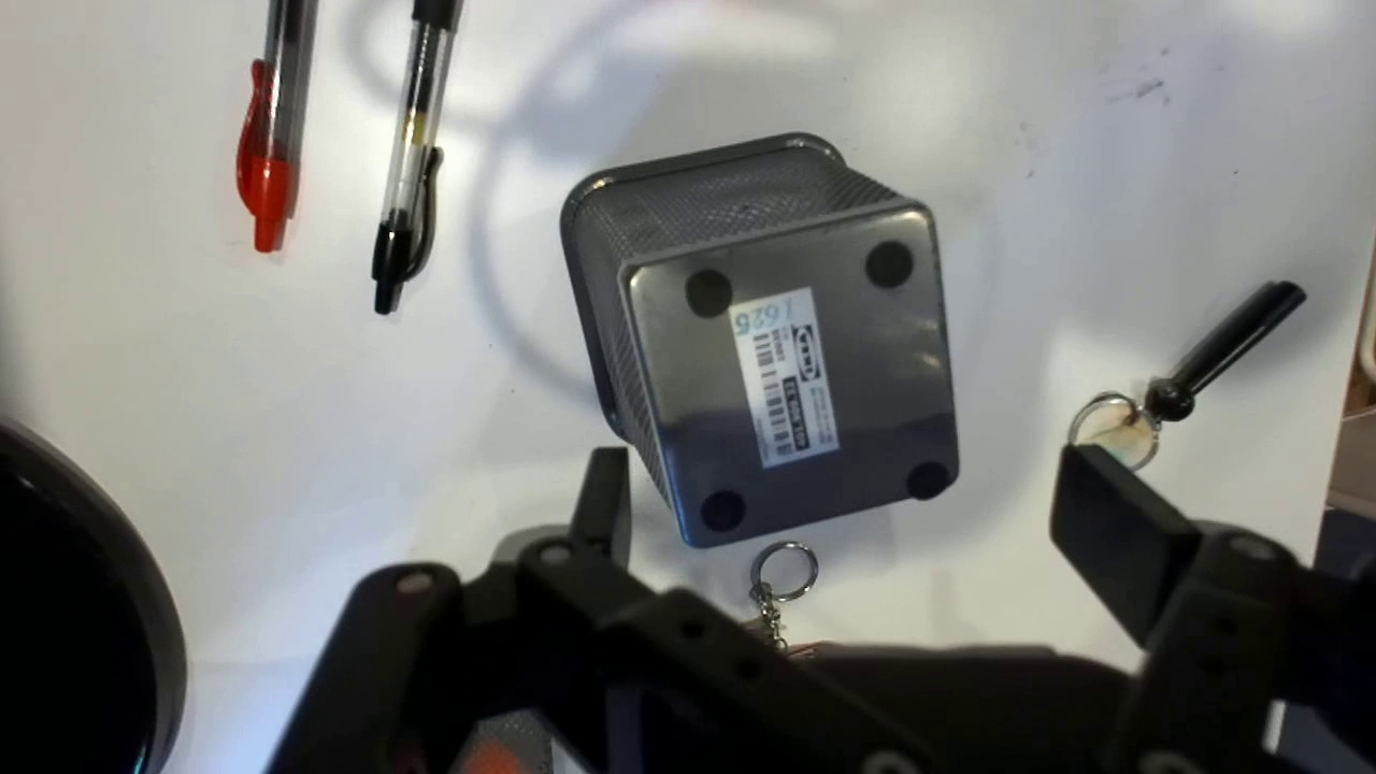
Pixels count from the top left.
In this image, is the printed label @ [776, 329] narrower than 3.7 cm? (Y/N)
Y
